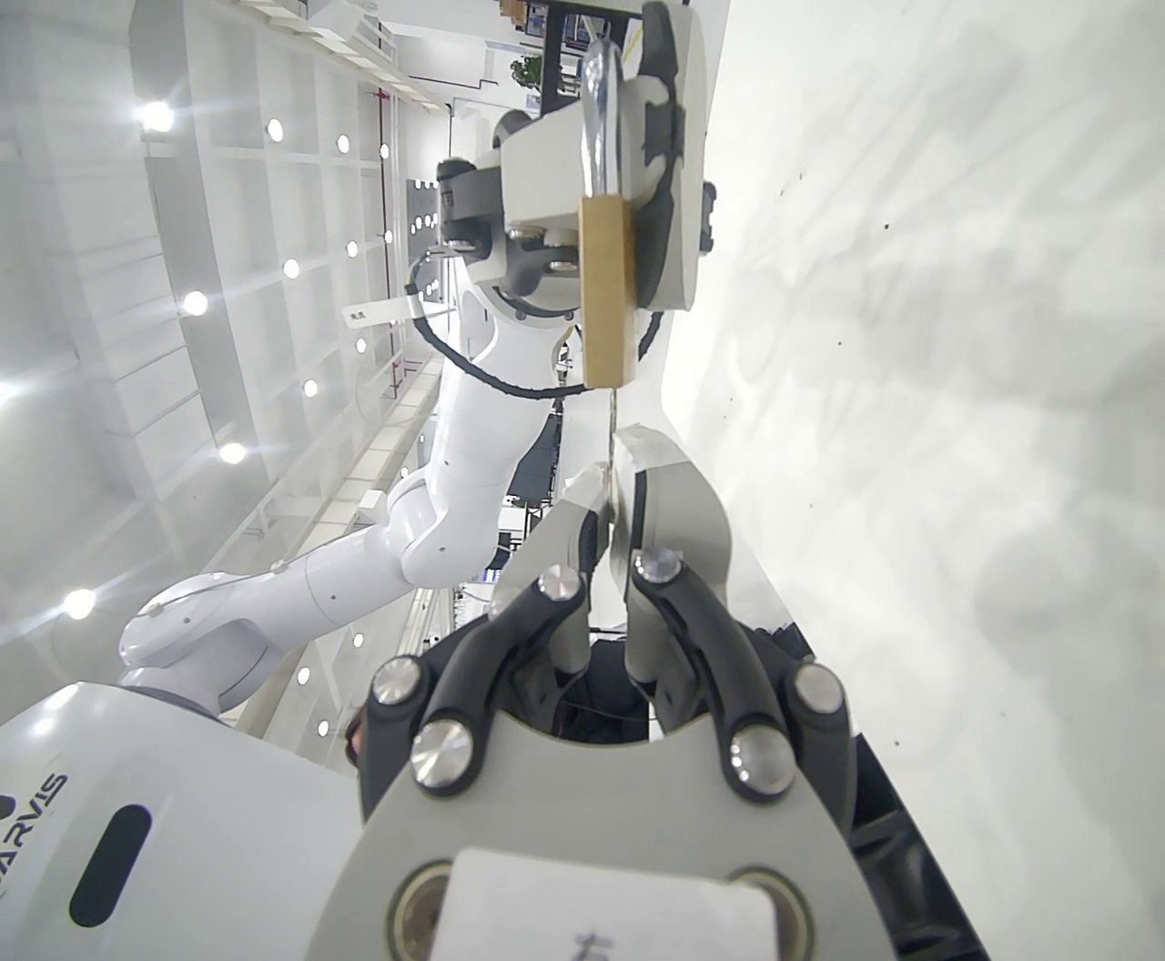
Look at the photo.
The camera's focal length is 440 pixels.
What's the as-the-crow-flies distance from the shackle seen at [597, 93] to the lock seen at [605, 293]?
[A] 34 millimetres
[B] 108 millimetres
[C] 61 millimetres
A
